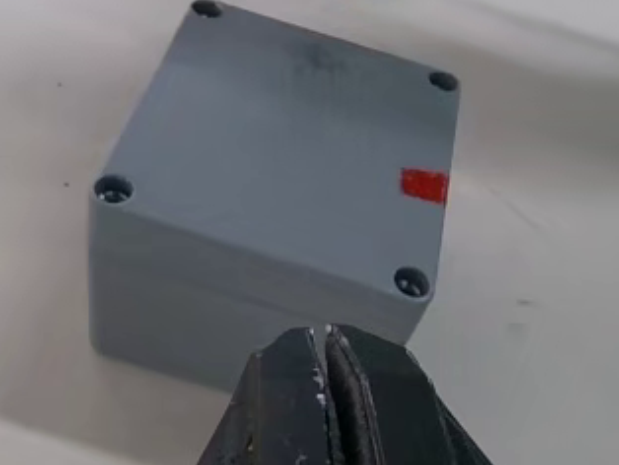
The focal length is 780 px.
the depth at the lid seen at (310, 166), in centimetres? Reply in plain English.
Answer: Roughly 16.8 cm from the viewpoint.
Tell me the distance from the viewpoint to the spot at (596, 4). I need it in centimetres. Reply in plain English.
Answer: Approximately 35.9 cm.
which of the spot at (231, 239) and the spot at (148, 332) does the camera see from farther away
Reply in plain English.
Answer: The spot at (148, 332) is more distant.
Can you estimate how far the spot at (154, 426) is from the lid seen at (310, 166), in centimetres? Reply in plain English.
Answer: Straight line: 7.0 cm.
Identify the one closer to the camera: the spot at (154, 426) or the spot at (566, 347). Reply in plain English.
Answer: It looks like the spot at (154, 426) is nearer.
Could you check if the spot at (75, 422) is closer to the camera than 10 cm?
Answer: no
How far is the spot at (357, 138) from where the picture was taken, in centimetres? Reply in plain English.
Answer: About 17.7 cm from the camera.
